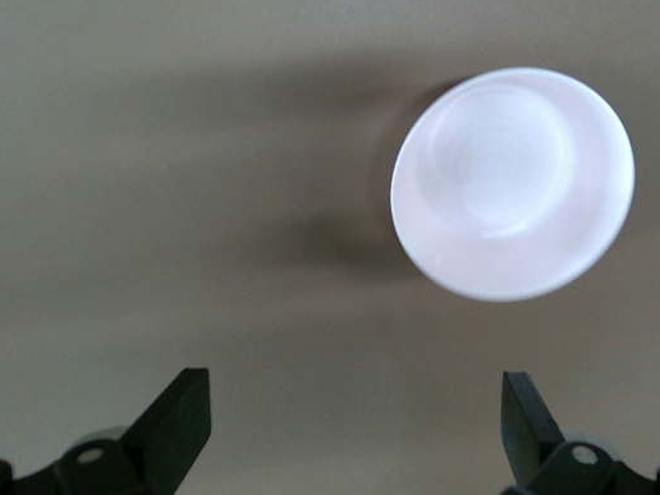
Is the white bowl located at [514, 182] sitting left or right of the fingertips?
For the white bowl located at [514, 182], it's right.
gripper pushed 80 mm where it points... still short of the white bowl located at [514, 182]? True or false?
True.
